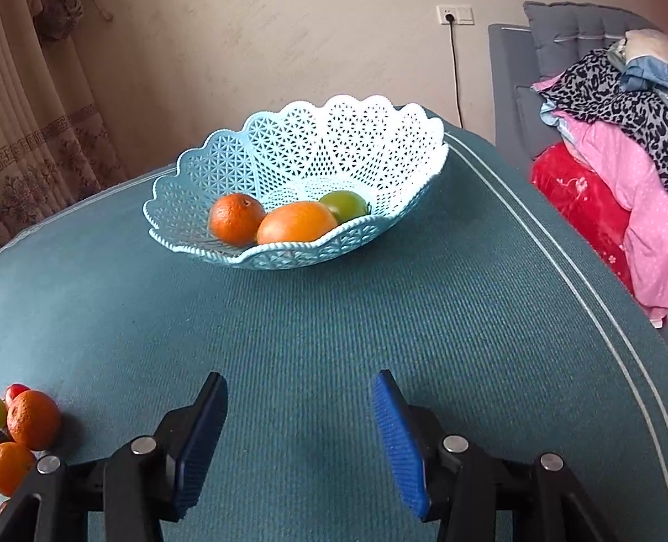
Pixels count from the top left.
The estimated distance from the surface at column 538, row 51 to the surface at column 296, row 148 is 60 inches.
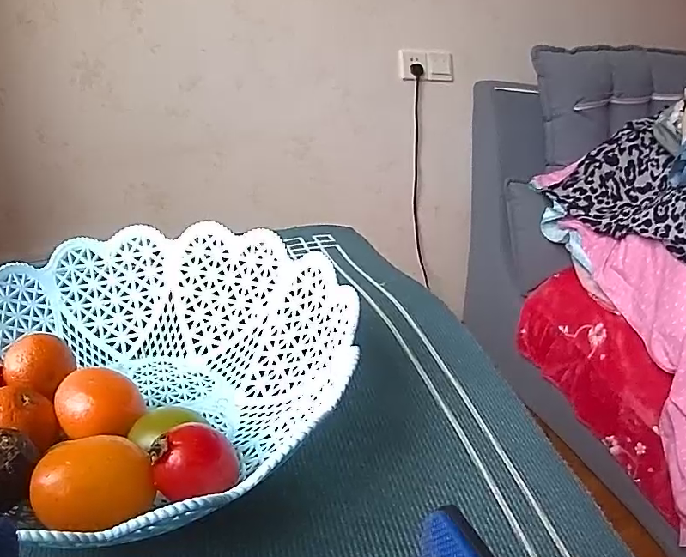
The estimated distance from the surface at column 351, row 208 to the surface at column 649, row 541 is 47 inches.
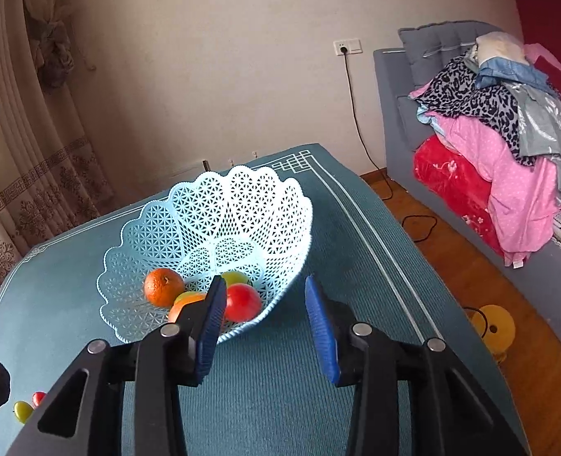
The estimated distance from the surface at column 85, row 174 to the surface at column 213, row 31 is 40 inches.
